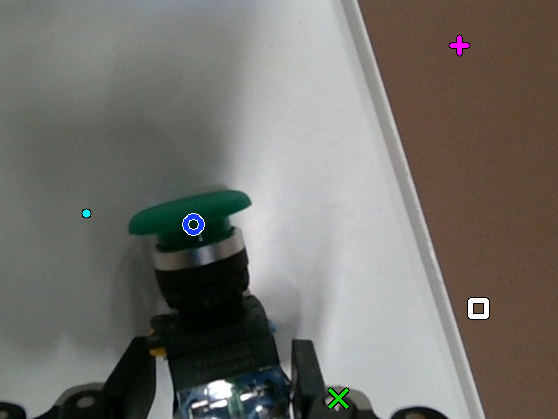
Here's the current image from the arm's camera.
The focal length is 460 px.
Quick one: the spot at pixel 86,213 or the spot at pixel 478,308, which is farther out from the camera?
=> The spot at pixel 478,308 is the farther one.
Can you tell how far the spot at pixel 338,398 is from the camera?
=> That's 118 mm.
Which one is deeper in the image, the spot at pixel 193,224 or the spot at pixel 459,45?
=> That's the spot at pixel 459,45.
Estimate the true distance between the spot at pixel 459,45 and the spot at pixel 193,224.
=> The distance is about 152 mm.
